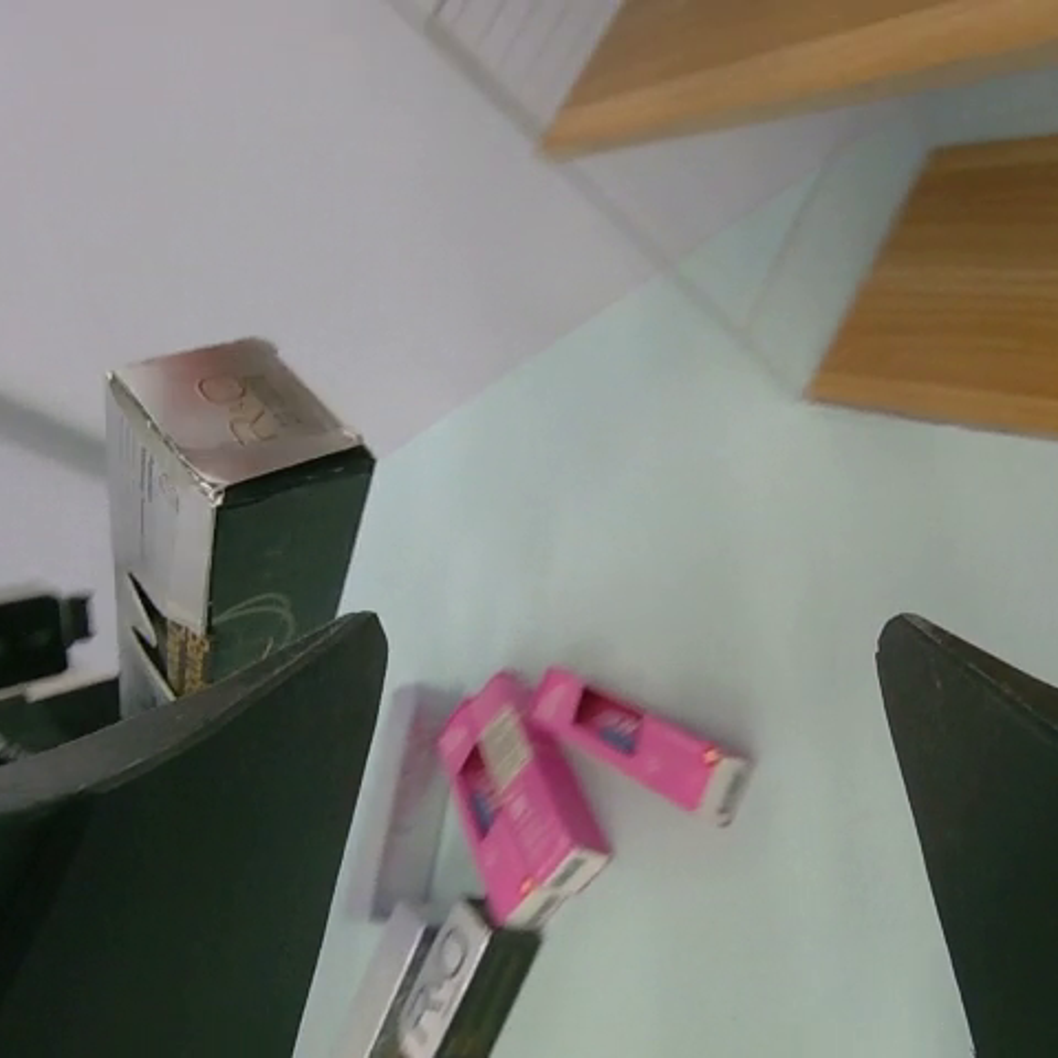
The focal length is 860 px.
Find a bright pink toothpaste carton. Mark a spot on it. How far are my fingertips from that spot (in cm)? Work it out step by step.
Where the fingertips would meet: pixel (628, 632), depth ≈ 14.9 cm
Bright pink toothpaste carton: pixel (653, 750), depth ≈ 48.5 cm
Ahead = object depth - fingertip depth = 48.5 - 14.9 = 33.6 cm
Right of the fingertips ≈ 1.1 cm
Down from the fingertips ≈ 10.4 cm
Total distance = √(ahead² + right² + down²) = √(33.6² + 1.1² + 10.4²) = 35.2 cm
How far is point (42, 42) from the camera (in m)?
0.569
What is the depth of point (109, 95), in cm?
59.9
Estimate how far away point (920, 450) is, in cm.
48.3
